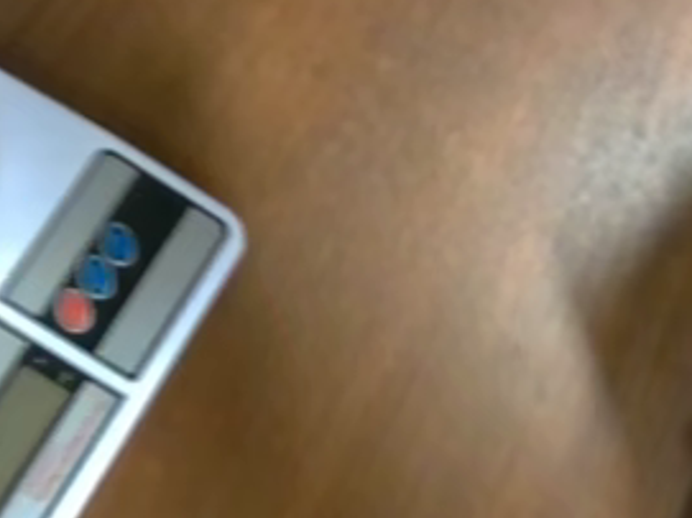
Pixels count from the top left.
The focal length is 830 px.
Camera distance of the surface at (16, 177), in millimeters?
292 millimeters
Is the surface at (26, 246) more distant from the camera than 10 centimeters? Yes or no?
yes
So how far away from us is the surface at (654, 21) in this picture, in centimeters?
38.9 centimeters
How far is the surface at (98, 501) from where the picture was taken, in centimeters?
28.3 centimeters
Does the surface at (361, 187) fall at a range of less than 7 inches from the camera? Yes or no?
no
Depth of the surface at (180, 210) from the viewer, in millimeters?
304 millimeters
